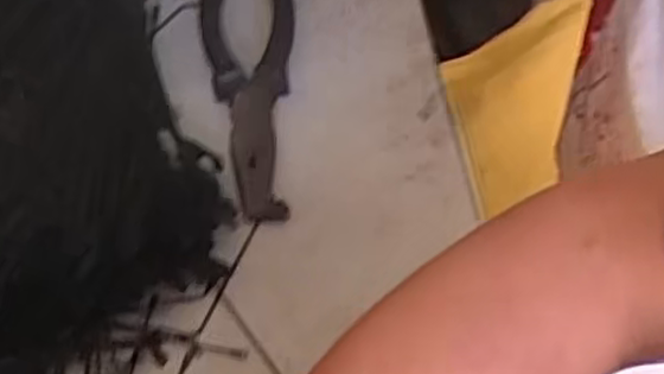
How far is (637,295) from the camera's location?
27.4 centimetres

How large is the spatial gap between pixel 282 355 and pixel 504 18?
0.51m

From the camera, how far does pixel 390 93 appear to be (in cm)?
45.1

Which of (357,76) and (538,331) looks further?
(357,76)

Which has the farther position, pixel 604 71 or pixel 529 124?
pixel 604 71

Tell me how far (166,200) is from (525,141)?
0.32m

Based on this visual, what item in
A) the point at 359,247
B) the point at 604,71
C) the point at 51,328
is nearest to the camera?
the point at 51,328

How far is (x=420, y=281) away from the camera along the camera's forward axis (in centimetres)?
29.0

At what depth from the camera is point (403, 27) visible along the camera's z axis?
480mm

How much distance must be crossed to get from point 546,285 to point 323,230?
13.6 cm

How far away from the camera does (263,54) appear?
44.5cm

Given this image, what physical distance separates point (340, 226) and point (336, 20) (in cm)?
14.7

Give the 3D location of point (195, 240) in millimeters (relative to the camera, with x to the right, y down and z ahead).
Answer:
(-62, 24, 378)

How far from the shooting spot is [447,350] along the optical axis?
264 mm

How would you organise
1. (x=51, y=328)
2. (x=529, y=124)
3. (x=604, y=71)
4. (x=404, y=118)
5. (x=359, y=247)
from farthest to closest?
(x=604, y=71) > (x=529, y=124) > (x=404, y=118) > (x=359, y=247) > (x=51, y=328)

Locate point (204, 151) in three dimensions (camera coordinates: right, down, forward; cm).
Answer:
(-6.2, -1.7, 41.1)

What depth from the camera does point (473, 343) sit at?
265 mm

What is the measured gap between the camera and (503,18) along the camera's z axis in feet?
2.56

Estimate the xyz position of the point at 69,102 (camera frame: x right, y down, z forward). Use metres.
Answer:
(-0.124, -0.040, 0.393)

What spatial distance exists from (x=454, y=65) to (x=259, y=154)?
279mm

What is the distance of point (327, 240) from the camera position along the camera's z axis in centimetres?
39.0

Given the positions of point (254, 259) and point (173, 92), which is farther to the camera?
point (173, 92)

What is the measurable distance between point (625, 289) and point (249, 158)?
0.19 m
